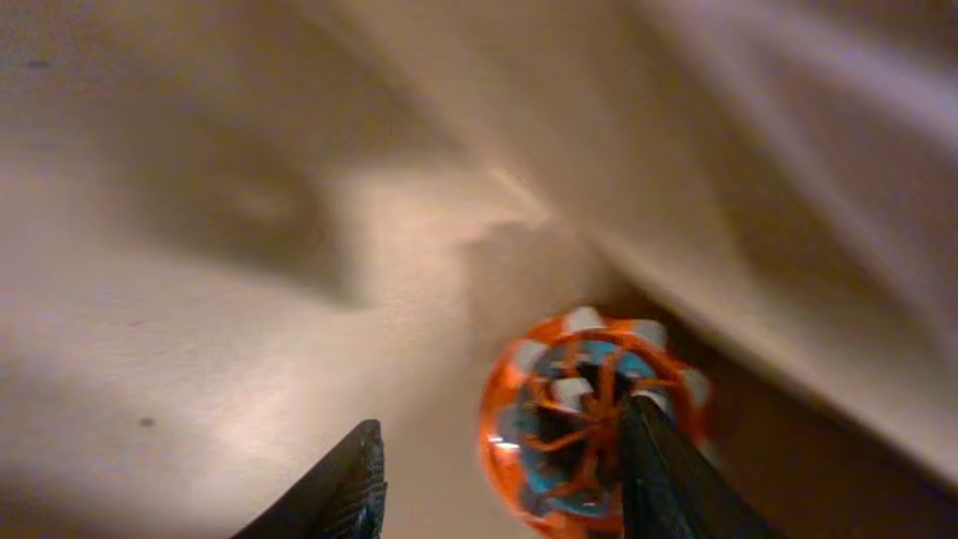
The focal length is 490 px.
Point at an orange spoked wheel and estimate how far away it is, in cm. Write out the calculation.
Position in the image: (587, 360)
Edge pixels: (504, 500), (664, 337)
Size in pixels = sqrt((664 - 504)**2 + (500 - 337)**2) = 228 px
True size ~ 5.9 cm
Distance from the camera = focal length * true size / size in pixels = 490 * 5.9 / 228 = 12.7 cm
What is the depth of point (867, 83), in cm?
13.2
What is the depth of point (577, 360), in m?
0.123
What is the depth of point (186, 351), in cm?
11.2
